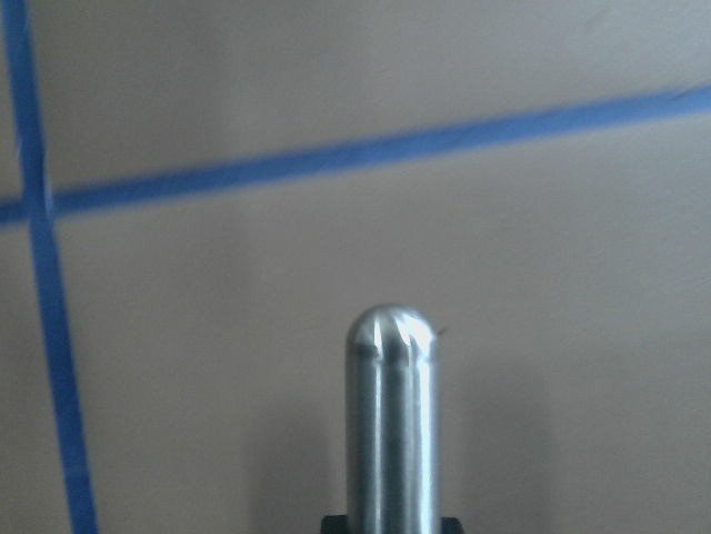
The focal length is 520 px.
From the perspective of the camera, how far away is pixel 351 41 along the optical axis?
9.52 inches

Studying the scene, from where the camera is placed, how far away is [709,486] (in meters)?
0.224

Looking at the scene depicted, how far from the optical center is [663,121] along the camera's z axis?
0.239 m

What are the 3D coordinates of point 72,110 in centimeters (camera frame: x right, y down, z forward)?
(-13.0, -7.3, 23.6)

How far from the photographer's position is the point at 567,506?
0.223m

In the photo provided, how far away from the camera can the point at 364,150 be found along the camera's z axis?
0.777ft

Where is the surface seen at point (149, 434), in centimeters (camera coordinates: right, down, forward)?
(-8.9, 7.1, 22.4)

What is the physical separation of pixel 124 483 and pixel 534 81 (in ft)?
0.841

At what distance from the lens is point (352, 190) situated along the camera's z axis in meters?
0.235

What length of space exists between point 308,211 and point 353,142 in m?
0.038

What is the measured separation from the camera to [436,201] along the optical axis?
0.769 ft

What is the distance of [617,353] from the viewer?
0.751 ft

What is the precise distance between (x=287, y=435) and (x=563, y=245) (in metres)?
0.149

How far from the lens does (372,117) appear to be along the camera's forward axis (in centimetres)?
23.8

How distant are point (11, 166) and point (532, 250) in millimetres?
239

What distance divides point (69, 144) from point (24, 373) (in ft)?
0.340

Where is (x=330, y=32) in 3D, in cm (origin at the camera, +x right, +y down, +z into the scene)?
(-1.2, -11.1, 24.2)
